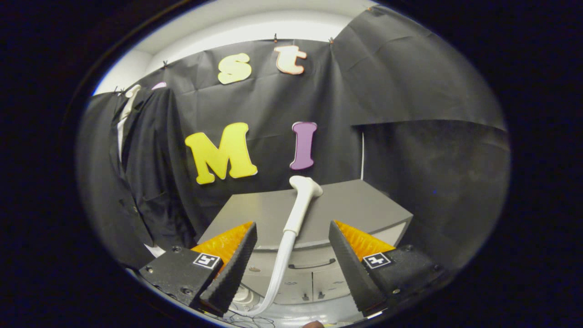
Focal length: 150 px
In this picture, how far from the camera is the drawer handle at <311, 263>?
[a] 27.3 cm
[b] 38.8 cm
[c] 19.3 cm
a

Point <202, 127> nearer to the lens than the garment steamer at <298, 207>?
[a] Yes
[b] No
b

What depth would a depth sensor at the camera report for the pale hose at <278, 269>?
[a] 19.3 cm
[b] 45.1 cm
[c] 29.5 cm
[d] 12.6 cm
a

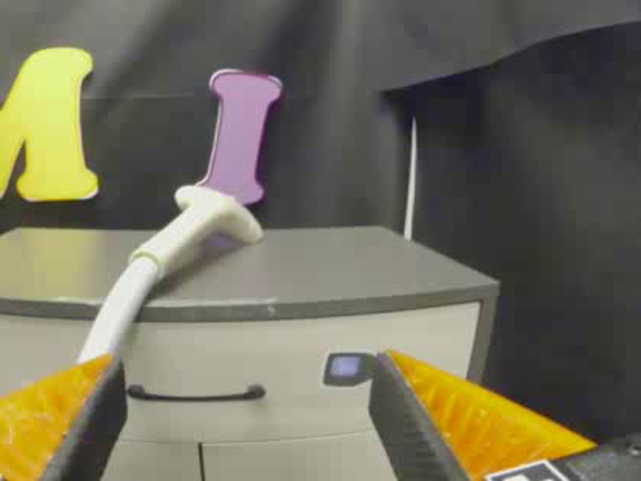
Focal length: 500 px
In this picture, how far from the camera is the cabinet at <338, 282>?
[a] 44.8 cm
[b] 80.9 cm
a

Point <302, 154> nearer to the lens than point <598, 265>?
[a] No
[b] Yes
a

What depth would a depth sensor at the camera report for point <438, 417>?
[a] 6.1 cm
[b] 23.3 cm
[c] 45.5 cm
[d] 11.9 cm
d

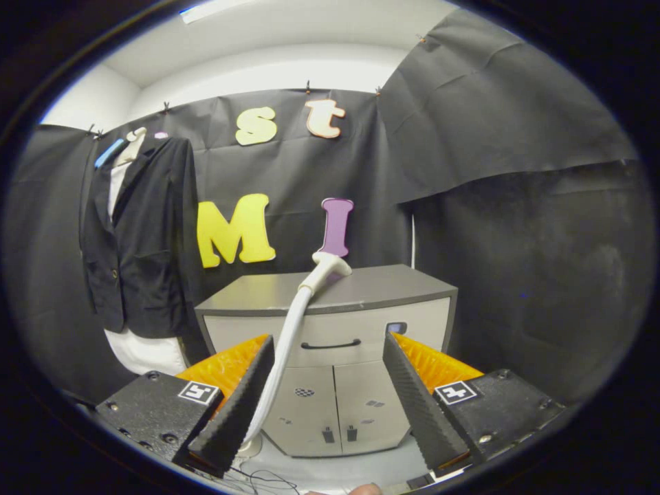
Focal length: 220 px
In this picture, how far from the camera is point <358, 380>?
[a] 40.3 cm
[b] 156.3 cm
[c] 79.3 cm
a

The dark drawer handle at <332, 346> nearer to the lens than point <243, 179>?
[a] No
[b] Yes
b

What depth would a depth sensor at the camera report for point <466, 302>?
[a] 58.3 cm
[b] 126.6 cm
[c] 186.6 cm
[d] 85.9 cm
a

